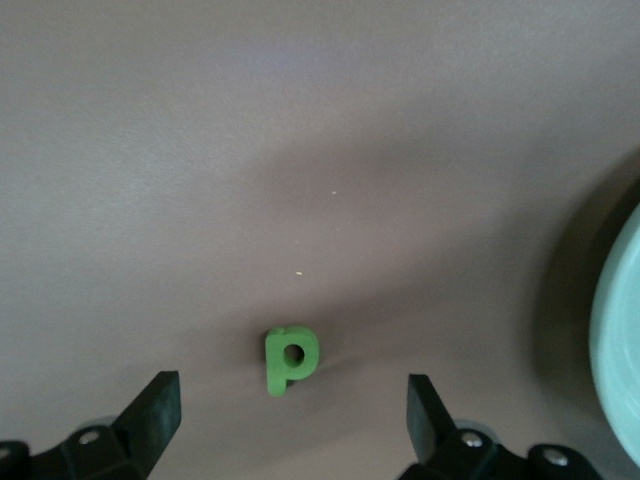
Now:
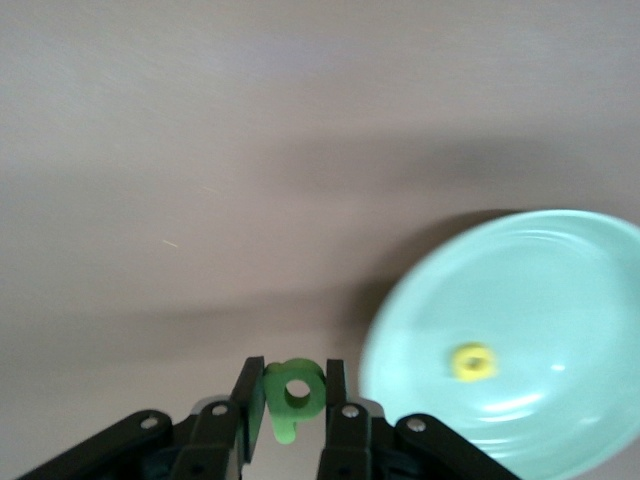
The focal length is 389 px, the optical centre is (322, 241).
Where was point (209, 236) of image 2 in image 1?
[342, 251]
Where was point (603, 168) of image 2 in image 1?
out of view
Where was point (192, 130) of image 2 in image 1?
[297, 125]
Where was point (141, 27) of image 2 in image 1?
[215, 21]
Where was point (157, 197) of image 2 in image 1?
[272, 219]
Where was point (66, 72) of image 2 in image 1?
[143, 100]
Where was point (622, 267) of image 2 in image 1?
out of view
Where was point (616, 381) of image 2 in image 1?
out of view
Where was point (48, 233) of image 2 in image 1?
[156, 297]
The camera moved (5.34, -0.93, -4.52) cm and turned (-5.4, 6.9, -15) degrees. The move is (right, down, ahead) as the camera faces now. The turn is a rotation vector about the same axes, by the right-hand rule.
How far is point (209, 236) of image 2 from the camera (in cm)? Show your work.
In image 1: (342, 251)
Lens distortion: small
Without the rotation = (342, 251) rotated by (5.4, -6.9, 15) degrees = (297, 213)
Disparity in x = 297 - 209 = 88 px
Pixels from centre = 297 - 322 = -25 px
Depth = (focal length * move right - pixels from centre * move ahead) / disparity = (389 * 5.34 - (-25) * (-4.52)) / 88 = (2077.26 - 113) / 88 = 1964.26 / 88 = 22.3 cm
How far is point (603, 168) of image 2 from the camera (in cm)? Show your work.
In image 1: out of view, so can't triangulate
Estimated depth ≈ 22.4 cm
